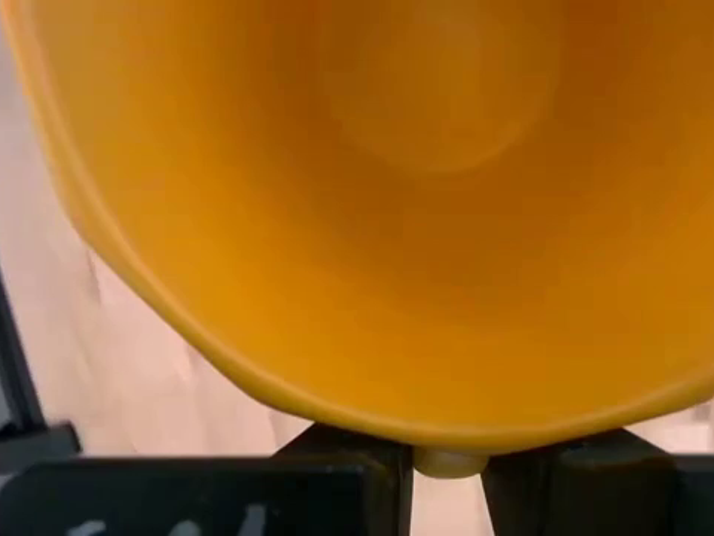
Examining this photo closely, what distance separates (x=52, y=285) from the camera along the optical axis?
32.0 centimetres

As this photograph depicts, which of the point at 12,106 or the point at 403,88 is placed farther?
the point at 12,106

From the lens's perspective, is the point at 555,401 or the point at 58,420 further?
the point at 58,420

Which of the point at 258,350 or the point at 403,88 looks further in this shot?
the point at 403,88

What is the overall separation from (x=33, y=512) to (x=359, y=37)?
132 millimetres

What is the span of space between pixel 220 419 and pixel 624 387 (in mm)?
317

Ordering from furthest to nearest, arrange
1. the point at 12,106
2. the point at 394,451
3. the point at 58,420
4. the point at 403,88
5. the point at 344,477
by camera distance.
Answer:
the point at 58,420, the point at 12,106, the point at 403,88, the point at 394,451, the point at 344,477

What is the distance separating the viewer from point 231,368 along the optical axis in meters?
0.064

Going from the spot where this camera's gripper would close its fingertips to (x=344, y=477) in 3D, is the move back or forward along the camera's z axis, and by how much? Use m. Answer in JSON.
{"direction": "back", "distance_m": 0.073}

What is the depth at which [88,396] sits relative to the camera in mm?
335

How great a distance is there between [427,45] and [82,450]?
347mm

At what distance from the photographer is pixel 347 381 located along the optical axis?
6.8 cm

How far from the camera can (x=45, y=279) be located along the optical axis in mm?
319

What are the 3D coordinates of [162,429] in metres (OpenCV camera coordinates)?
(-0.131, 0.110, 0.340)

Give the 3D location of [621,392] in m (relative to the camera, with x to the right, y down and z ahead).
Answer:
(0.035, 0.017, 0.061)

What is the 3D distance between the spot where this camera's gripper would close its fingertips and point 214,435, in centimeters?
27.8

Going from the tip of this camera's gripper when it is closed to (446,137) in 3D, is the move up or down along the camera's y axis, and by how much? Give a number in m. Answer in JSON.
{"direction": "up", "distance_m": 0.057}

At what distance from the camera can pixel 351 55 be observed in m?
0.138

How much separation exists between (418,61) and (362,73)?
1.7 cm

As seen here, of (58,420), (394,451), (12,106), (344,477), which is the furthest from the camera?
(58,420)

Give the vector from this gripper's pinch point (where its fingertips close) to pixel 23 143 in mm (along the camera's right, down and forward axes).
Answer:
(-218, -93, 195)

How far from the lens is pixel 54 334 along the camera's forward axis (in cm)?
32.6

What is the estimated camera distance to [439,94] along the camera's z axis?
13.9 centimetres

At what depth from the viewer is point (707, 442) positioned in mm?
342

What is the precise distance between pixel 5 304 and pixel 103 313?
5.9cm

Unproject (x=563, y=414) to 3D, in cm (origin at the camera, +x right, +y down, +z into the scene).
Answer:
(2.9, 2.0, 6.5)

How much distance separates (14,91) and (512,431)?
345 millimetres
